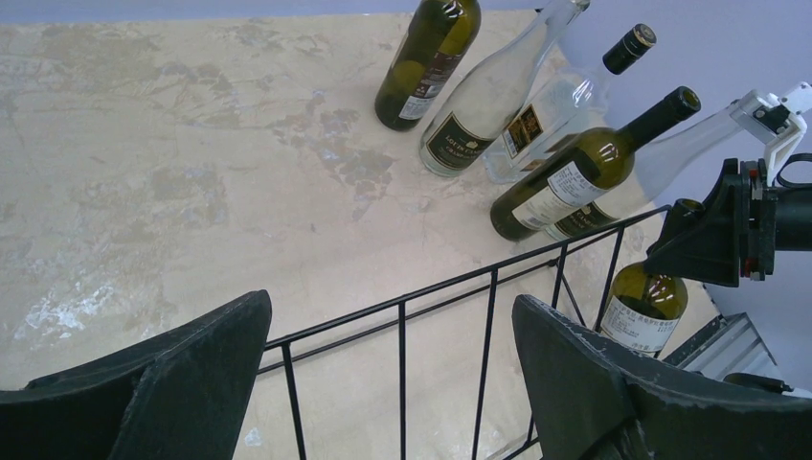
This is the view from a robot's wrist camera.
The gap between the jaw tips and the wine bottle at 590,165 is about 15.0 in.
